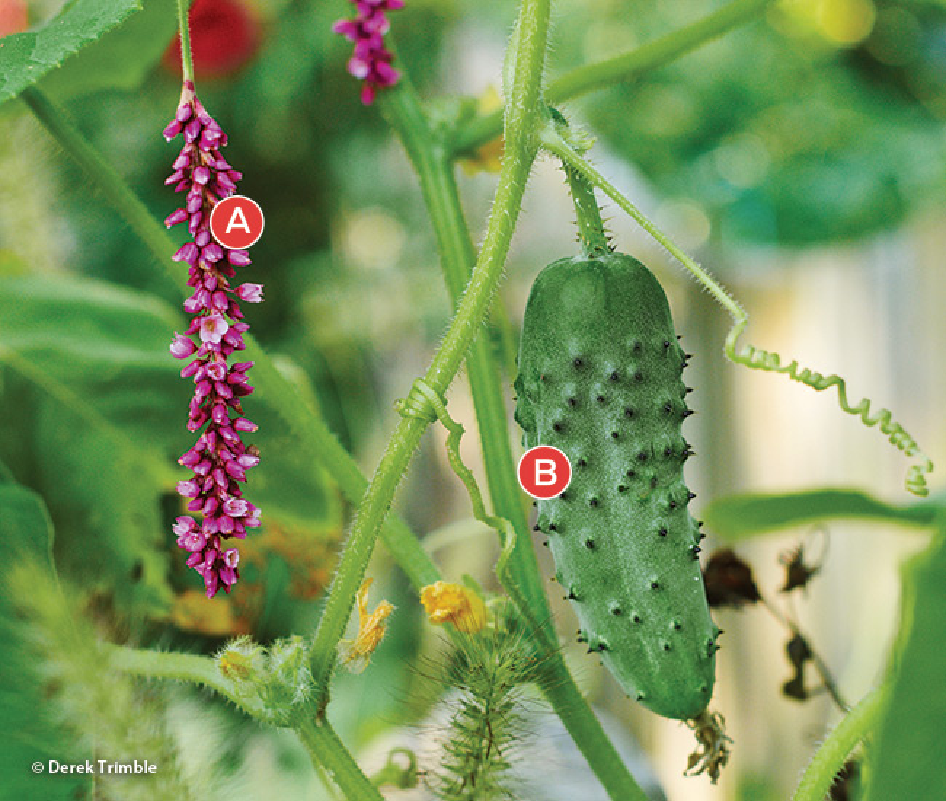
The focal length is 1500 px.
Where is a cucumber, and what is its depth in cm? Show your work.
Location: (620, 476)
Edges: (577, 258), (668, 717)
Span in the image = √((668 - 577)² + (717 - 258)²) = 468 px
Physical span ≈ 10.4 cm
Distance from the camera = focal length · physical span / span in the image = 1500 · 10.4 / 468 = 33.3 cm
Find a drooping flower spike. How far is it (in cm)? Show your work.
Location: (213, 356)
Edges: (187, 80), (226, 592)
Span in the image = √((226 - 187)² + (592 - 80)²) = 513 px
Physical span ≈ 10.6 cm
Distance from the camera = focal length · physical span / span in the image = 1500 · 10.6 / 513 = 31.0 cm
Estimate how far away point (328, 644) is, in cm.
34.0
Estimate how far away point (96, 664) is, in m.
0.37
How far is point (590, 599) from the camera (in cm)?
33.5
